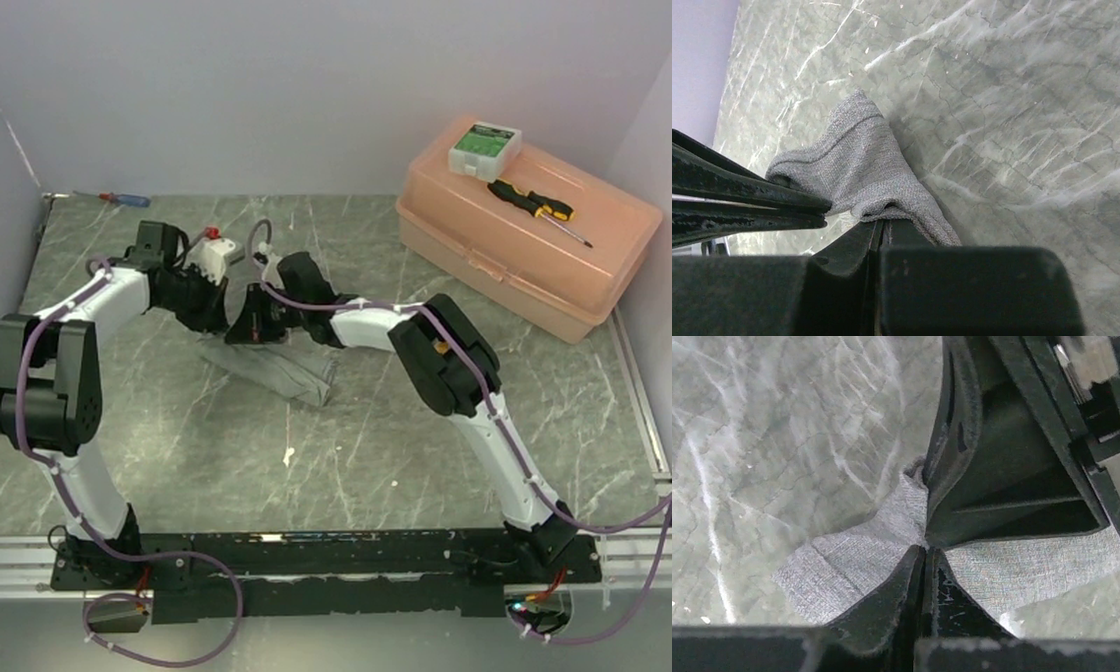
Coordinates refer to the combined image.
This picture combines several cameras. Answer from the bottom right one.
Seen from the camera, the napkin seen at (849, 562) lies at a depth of 0.19 meters.
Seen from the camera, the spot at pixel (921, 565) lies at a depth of 0.12 meters.
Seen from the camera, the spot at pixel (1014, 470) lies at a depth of 0.14 meters.
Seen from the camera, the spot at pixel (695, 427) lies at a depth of 0.18 meters.
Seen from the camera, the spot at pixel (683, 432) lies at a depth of 0.18 meters.
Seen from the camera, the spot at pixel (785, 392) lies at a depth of 0.18 meters.
